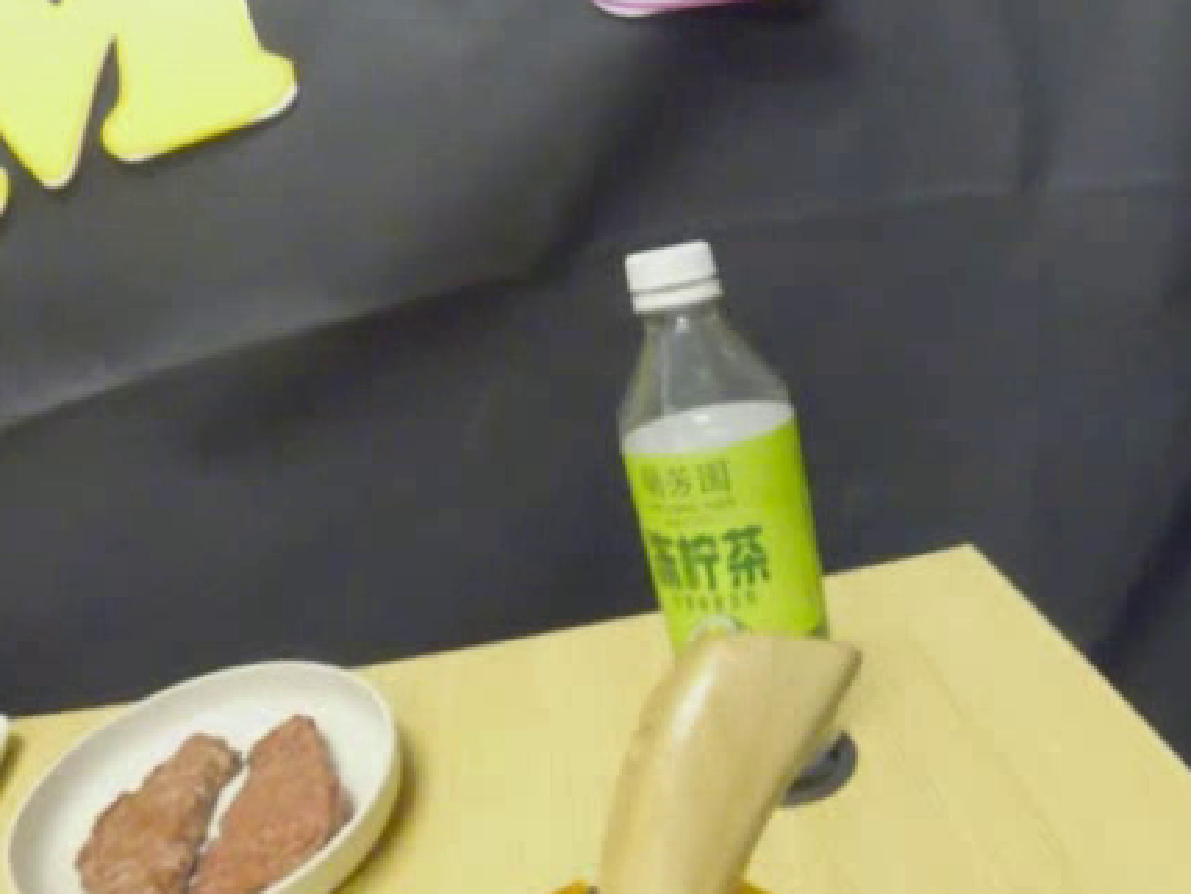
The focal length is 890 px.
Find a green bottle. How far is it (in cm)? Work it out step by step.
Pixel: (706, 423)
Opposite edges: (624, 461), (794, 431)
Span in pixels = √((794 − 624)² + (461 − 431)²) = 173 px
True span ≈ 5.7 cm
Depth = focal length × true span / span in pixels = 890 × 5.7 / 173 = 29.3 cm
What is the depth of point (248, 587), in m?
0.621
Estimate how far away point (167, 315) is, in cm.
54.1
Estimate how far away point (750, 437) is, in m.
0.284
